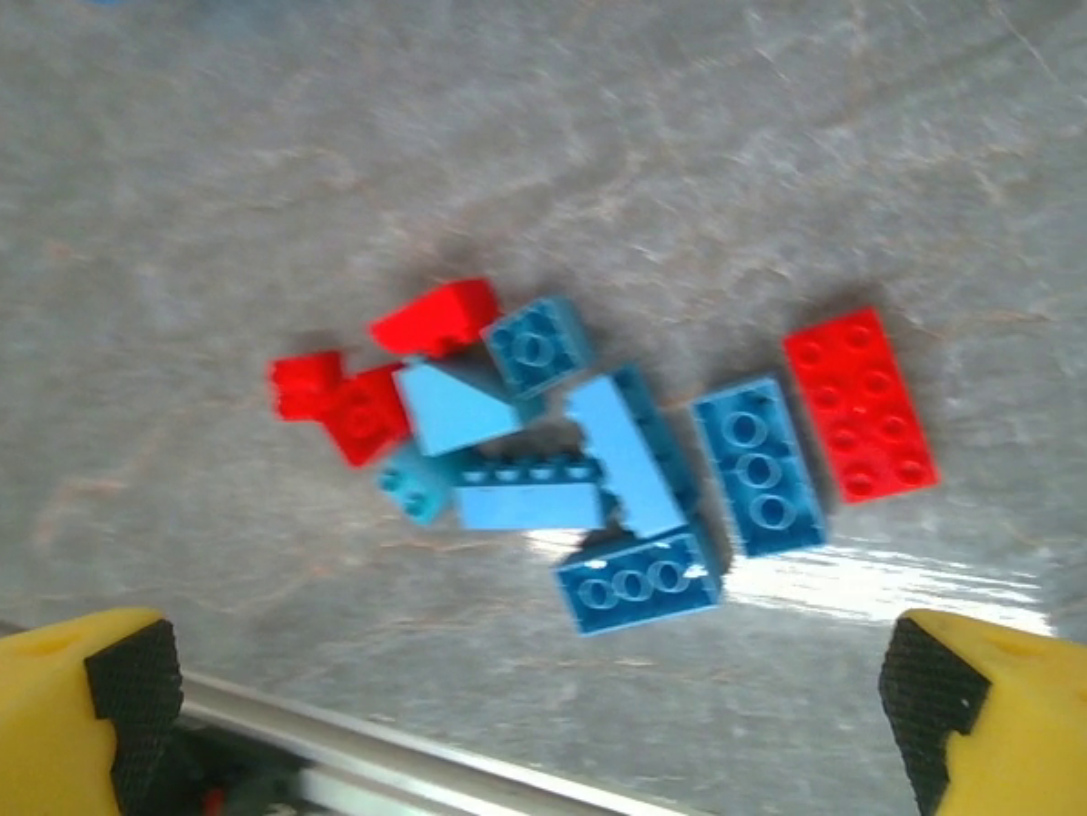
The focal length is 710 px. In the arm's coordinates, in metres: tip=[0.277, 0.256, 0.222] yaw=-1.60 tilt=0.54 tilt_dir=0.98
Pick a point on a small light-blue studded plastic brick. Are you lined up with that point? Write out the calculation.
Small light-blue studded plastic brick: pixel (743, 419)
Spot straight below the gripper: (761, 388)
Error right in the picture: about -0.006 m
Error up in the picture: about -0.012 m
Picture right, in the arm's axes = (cos(yaw), sin(yaw)) = (cos(-1.60), sin(-1.60)) = (-0.029, -1.000)
Picture up, in the arm's axes = (-sin(yaw), cos(yaw)) = (1.000, -0.029)
Move = error right * picture right + error up * picture up = -0.006 * (-0.029, -1.000) + (-0.012) * (1.000, -0.029) = (-0.012, 0.006) m
Goal = tip + move = (0.277, 0.256) + (-0.012, 0.006) = (0.265, 0.262) m
Distance to move = sqrt((-0.012)^2 + 0.006^2) = 0.013 m
Lined up (within 0.02 m)? 0.013 < 0.02, so yes
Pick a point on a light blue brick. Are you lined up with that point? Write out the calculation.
Light blue brick: pixel (630, 438)
Spot straight below the gripper: (761, 388)
Error right in the picture: about -0.043 m
Error up in the picture: about -0.020 m
Picture right, in the arm's axes = (cos(yaw), sin(yaw)) = (cos(-1.60), sin(-1.60)) = (-0.029, -1.000)
Picture up, in the arm's axes = (-sin(yaw), cos(yaw)) = (1.000, -0.029)
Move = error right * picture right + error up * picture up = -0.043 * (-0.029, -1.000) + (-0.020) * (1.000, -0.029) = (-0.019, 0.044) m
Goal = tip + move = (0.277, 0.256) + (-0.019, 0.044) = (0.258, 0.300) m
Distance to move = sqrt((-0.019)^2 + 0.044^2) = 0.048 m
Lined up (within 0.02 m)? 0.048 >= 0.02, so no
